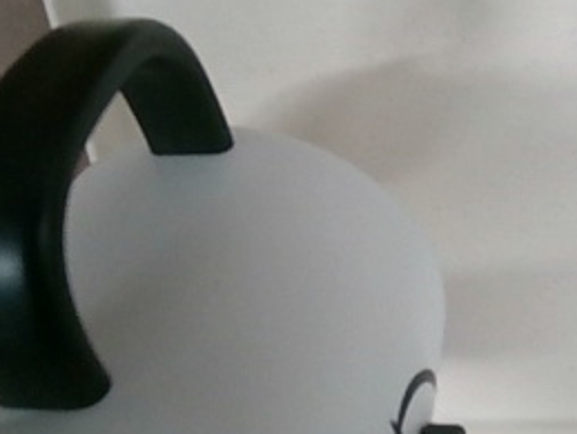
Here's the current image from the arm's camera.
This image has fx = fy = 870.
distance from camera to the spot at (540, 419) = 24.8 cm
less depth (the spot at (540, 352) vs the spot at (21, 350)) = the spot at (21, 350)
dist the spot at (540, 419) to the spot at (540, 352) = 2.5 cm
the spot at (431, 194) distance to camera = 22.3 cm
the spot at (246, 36) depth value = 21.8 cm
the spot at (21, 350) ↔ the spot at (489, 392) distance = 16.2 cm
the spot at (489, 392) observed depth = 24.7 cm
the spot at (473, 254) depth estimate = 22.7 cm
